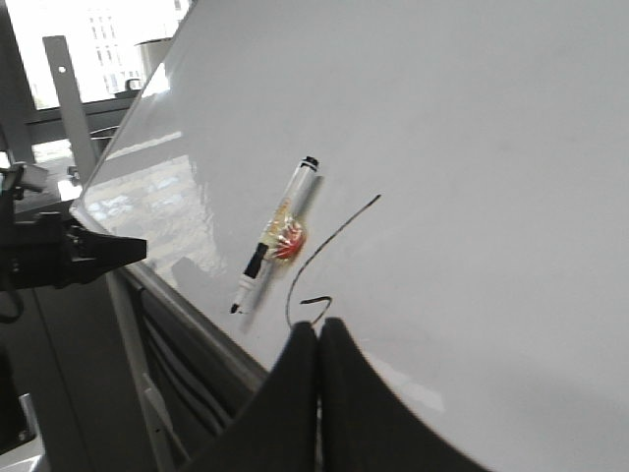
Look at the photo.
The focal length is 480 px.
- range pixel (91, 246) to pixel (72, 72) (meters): 0.510
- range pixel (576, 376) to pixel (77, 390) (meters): 1.123
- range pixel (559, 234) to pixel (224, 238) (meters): 0.324
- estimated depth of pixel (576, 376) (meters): 0.218
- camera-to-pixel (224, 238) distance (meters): 0.487
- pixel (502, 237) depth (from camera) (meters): 0.271
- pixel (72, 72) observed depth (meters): 0.835
